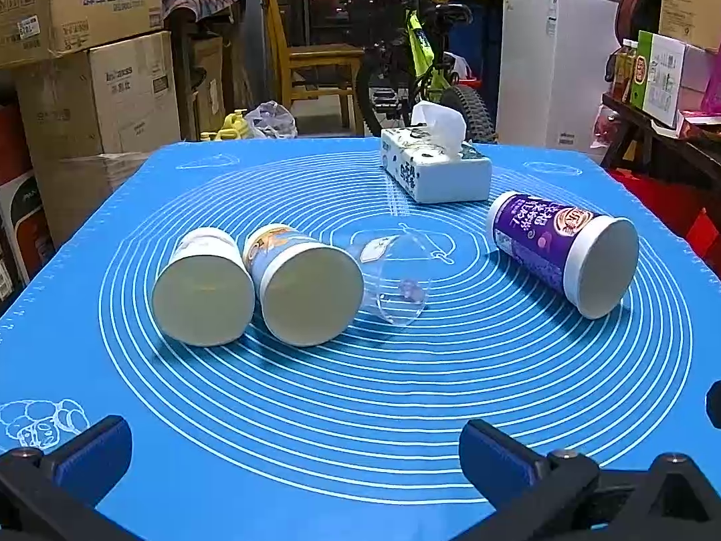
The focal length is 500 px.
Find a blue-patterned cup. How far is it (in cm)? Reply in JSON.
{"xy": [308, 287], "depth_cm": 31.1}
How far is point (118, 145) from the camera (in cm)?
107.3
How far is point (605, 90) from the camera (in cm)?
126.0
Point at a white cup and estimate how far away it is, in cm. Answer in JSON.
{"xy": [203, 289], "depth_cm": 31.3}
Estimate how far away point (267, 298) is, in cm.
30.4
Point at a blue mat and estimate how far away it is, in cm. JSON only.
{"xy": [297, 455], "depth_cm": 25.7}
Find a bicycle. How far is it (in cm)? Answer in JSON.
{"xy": [404, 53], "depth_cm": 148.8}
